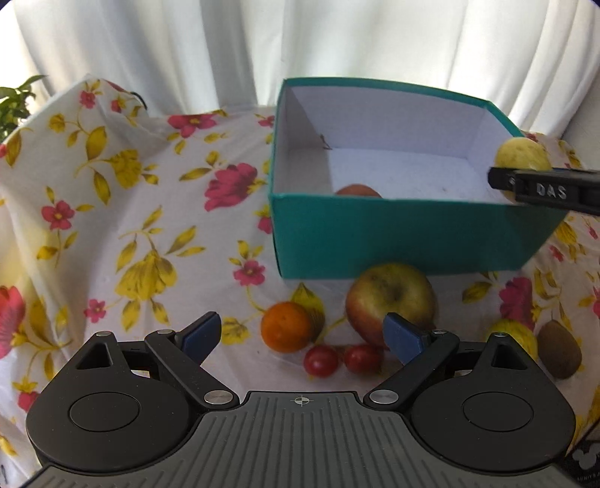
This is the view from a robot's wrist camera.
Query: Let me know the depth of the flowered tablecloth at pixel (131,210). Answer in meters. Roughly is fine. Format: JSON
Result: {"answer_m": 0.32}
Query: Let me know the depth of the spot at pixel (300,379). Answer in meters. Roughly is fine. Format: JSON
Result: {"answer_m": 0.21}
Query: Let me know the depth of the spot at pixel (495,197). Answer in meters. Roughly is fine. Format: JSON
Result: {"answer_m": 0.31}
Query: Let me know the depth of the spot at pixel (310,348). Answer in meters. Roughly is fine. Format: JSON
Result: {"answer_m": 0.21}
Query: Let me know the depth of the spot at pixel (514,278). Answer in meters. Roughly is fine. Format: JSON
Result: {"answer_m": 0.25}
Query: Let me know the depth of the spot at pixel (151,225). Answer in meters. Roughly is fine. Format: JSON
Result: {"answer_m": 0.30}
